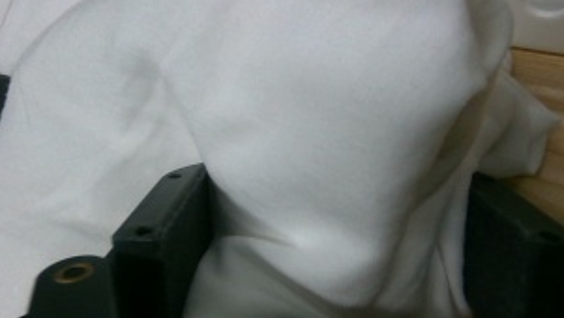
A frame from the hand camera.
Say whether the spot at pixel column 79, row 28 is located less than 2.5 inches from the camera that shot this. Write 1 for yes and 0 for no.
0

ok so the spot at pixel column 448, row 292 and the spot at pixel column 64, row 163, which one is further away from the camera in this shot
The spot at pixel column 64, row 163 is further away.

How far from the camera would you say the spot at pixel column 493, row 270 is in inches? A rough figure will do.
Looks like 3 inches.

